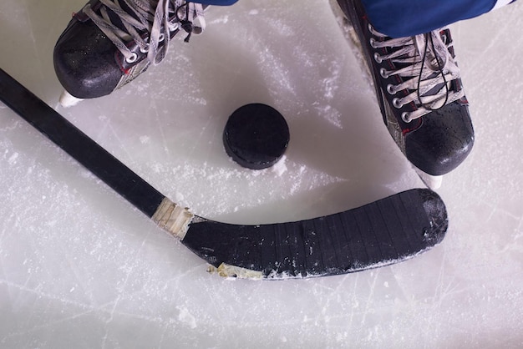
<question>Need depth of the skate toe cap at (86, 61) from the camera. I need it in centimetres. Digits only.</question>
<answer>101.3</answer>
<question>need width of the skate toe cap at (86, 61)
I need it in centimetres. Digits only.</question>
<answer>9.0</answer>
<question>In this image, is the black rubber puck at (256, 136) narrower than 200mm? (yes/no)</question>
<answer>yes</answer>
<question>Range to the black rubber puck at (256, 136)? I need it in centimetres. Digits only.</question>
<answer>109.0</answer>
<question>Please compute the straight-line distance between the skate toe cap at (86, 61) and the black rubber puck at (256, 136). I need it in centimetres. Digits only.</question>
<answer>21.8</answer>
